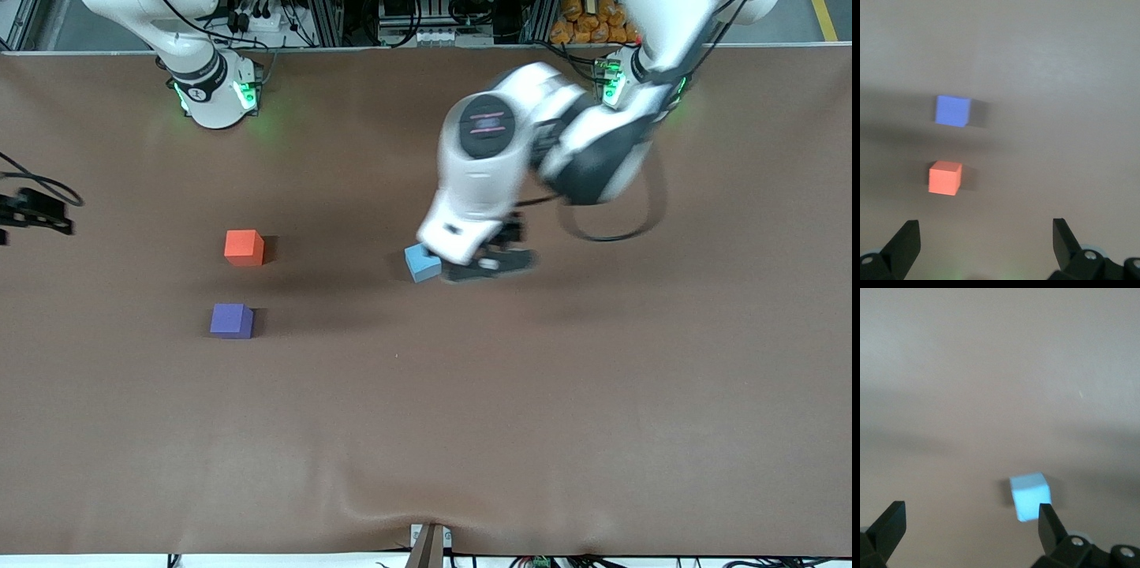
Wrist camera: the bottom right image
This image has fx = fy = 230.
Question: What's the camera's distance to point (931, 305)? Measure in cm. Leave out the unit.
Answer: 37.0

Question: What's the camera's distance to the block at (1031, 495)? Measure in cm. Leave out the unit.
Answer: 38.0

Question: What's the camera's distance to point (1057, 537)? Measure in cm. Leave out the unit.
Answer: 11.5

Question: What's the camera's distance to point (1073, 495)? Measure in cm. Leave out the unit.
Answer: 43.0

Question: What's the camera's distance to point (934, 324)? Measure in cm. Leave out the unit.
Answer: 37.5

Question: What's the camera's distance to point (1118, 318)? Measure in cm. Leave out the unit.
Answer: 38.0

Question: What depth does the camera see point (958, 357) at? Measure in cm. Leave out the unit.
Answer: 38.5

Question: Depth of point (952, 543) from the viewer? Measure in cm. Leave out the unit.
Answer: 44.6

